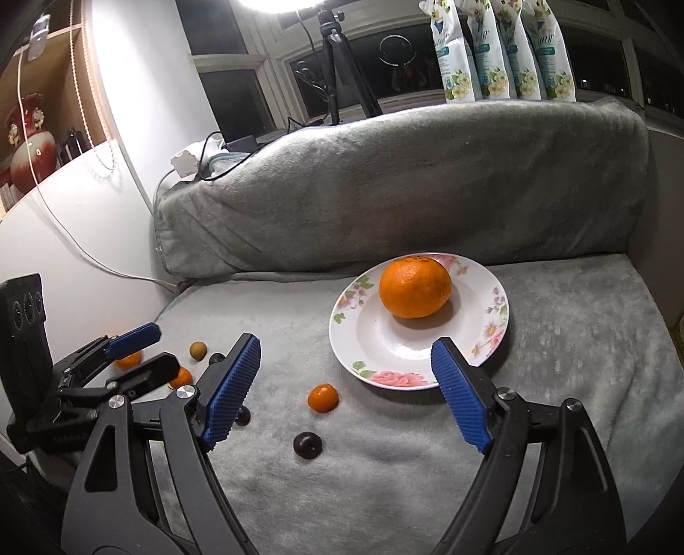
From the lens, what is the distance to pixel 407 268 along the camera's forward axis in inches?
9.84

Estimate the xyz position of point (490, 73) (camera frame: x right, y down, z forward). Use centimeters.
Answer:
(23.7, -31.9, 28.8)

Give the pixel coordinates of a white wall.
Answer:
(64, 222)

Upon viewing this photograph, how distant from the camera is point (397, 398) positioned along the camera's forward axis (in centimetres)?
20.7

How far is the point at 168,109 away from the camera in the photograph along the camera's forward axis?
45.5 centimetres

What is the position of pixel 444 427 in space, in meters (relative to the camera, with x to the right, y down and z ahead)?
(0.080, 0.126, 0.170)

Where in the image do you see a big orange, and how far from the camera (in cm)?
(415, 288), 23.3 cm

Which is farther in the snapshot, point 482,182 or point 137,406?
point 482,182

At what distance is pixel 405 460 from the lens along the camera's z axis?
0.158m

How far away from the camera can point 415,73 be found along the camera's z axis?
3.095 ft

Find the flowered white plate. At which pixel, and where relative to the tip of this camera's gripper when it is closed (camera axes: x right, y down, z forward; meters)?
(492, 337), offset (0.125, 0.022, 0.064)

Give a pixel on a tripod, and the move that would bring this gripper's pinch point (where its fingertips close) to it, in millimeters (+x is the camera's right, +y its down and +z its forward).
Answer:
(352,69), offset (11, -325, 170)

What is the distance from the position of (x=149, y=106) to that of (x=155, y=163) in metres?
0.153

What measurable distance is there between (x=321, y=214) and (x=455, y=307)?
18.8 cm

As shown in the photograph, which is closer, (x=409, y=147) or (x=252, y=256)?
(x=409, y=147)

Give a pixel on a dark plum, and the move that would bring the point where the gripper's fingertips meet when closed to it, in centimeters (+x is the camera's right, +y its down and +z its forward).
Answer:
(307, 445), offset (-3.1, 10.8, 5.0)

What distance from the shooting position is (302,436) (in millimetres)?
186

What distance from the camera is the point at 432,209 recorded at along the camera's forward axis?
0.910ft

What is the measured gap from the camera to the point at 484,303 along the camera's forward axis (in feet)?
0.773

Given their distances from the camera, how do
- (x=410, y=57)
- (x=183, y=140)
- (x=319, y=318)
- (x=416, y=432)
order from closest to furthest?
(x=416, y=432) < (x=319, y=318) < (x=183, y=140) < (x=410, y=57)

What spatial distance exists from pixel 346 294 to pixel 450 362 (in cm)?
20.9

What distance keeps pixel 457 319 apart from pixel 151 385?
26.7cm

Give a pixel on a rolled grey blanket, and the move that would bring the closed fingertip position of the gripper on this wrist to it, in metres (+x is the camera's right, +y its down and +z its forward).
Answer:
(406, 179), offset (0.066, -0.132, 0.136)
